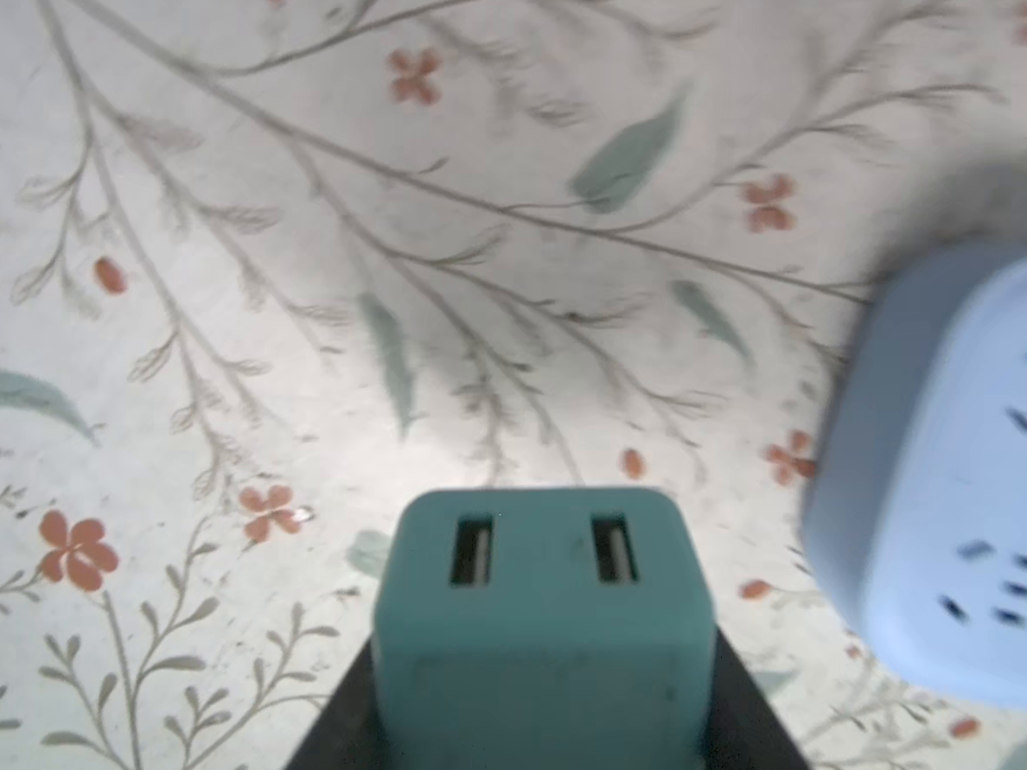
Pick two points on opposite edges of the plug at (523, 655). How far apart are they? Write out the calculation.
Real size ≈ 4.0 cm
Edges: (373, 655), (713, 655)
Size in pixels = 713 − 373 = 340 px
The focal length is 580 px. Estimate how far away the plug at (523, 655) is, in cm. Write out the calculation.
Distance = focal length × real size ÷ size in pixels = 580 × 4.0 ÷ 340 = 6.8 cm
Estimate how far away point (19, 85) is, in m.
0.122
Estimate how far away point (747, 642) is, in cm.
16.2
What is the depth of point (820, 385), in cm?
15.1
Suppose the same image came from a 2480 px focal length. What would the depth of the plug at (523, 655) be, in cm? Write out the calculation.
Distance = focal length × real size ÷ size in pixels = 2480 × 4.0 ÷ 340 = 29.2 cm
